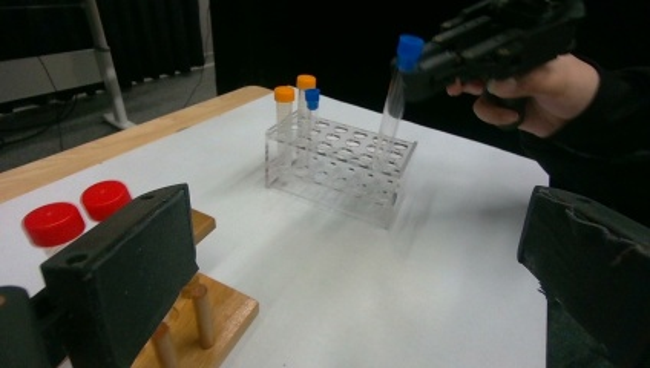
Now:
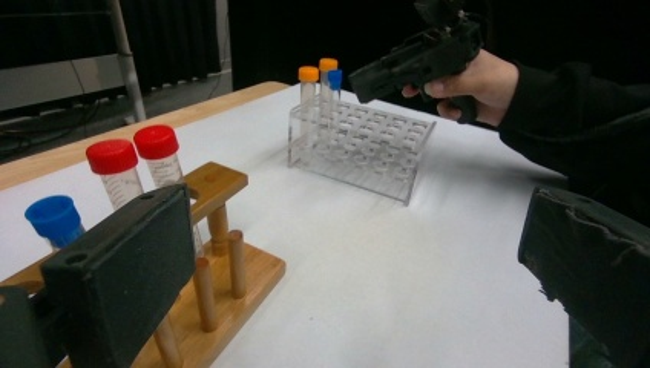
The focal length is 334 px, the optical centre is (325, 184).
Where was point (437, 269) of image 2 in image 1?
[416, 302]
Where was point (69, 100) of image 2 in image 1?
[44, 96]
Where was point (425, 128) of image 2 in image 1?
[406, 148]
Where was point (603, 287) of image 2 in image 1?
on the gripper
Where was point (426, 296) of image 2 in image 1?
[404, 334]
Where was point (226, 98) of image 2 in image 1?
[205, 105]
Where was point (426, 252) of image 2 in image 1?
[405, 283]
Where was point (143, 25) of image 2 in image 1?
[121, 17]
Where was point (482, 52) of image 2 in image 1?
moved
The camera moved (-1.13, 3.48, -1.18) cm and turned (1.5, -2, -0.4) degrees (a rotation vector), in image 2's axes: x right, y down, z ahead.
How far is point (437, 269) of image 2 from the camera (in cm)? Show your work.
In image 1: (416, 302)
Lens distortion: small
Corrected for the turn = (416, 302) rotated by (-1.5, 2, 0.4) degrees = (429, 314)
Parallax in y = 314 − 269 = 45 px
Pixels from centre = 314 − 184 = 130 px
Depth = (focal length × move down − pixels from centre × move ahead) / parallax = (334 × 3.48 − 130 × (-1.18)) / 45 = (1162.32 − (-153.4)) / 45 = 1315.72 / 45 = 29.2 cm
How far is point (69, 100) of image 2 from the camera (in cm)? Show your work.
In image 1: (44, 96)
Lens distortion: small
Corrected for the turn = (44, 96) rotated by (-1.5, 2, 0.4) degrees = (66, 106)
Parallax in y = 106 − 100 = 6 px, too small to triangulate
Depth by eye ≈ 189.7 cm
